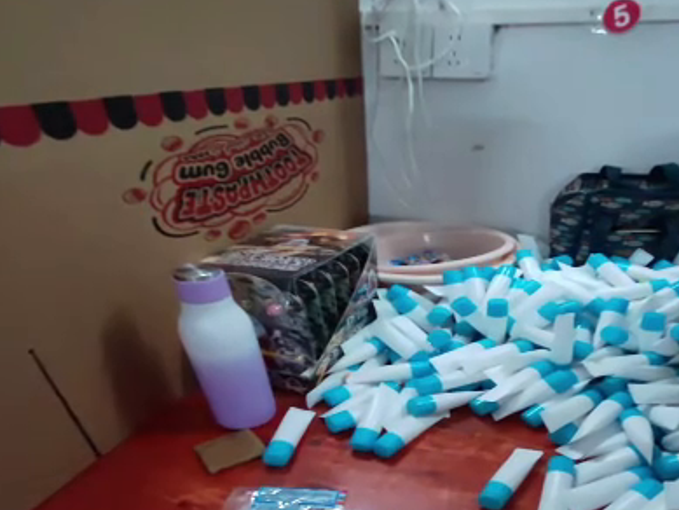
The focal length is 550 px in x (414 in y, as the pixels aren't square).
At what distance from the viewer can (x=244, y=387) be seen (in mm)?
603

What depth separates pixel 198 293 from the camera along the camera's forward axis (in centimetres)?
55.3

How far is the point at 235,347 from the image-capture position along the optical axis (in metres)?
0.584

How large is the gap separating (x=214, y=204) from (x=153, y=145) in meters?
0.118

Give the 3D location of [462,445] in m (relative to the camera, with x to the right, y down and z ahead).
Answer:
(0.131, 0.274, 0.554)

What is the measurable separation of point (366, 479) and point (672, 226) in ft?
2.093

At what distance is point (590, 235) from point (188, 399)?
0.647 meters

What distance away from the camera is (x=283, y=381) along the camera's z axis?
0.684 m

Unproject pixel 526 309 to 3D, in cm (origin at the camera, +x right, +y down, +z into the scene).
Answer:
(24.3, 9.0, 69.8)

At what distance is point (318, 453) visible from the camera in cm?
56.2

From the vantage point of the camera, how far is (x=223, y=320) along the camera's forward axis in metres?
0.570

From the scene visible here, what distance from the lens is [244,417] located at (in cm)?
61.5

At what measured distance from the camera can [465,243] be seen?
1.032m

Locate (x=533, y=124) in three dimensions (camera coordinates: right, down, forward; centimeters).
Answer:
(31.6, -27.5, 94.6)

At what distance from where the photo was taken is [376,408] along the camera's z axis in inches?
23.39
